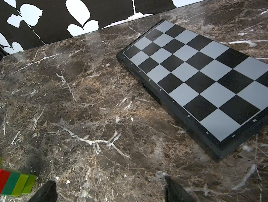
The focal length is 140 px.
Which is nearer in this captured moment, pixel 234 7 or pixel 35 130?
pixel 35 130

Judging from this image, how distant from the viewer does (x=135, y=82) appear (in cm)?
33.0

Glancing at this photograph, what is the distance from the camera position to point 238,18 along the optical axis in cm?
35.2

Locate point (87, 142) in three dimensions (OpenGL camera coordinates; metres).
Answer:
(-0.097, -0.080, -0.278)

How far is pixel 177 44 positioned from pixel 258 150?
209mm

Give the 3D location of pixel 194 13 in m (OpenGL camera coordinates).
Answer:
(0.150, 0.206, -0.400)

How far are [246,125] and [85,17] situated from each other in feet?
1.777

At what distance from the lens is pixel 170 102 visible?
251 millimetres

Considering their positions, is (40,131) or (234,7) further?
(234,7)

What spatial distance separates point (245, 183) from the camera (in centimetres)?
20.2

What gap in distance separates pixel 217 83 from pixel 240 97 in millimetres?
35

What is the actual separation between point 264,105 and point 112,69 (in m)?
0.286

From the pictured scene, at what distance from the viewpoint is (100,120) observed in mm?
300

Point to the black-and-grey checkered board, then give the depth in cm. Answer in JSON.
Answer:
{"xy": [210, 81], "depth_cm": 25.3}

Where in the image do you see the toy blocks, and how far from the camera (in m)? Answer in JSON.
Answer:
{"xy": [1, 180], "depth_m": 0.191}

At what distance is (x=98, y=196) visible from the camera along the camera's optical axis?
0.224m

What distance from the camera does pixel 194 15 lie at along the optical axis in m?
0.397

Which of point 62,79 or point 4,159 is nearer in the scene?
point 4,159

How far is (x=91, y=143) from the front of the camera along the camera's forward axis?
0.907 ft
